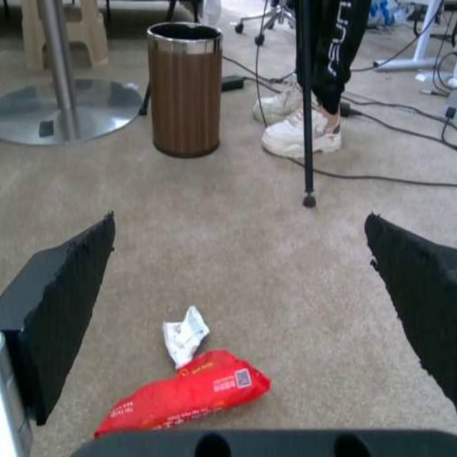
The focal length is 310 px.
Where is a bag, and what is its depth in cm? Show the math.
Pixel: (190, 393)
Edge pixels: (106, 415), (256, 368)
Size in pixels = sqrt((256 - 106)^2 + (415 - 368)^2) = 157 px
True size ≈ 21.8 cm
Depth = focal length * true size / size in pixels = 310 * 21.8 / 157 = 43.0 cm
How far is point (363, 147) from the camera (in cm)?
108.1
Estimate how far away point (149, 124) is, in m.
1.139
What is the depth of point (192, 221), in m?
0.751
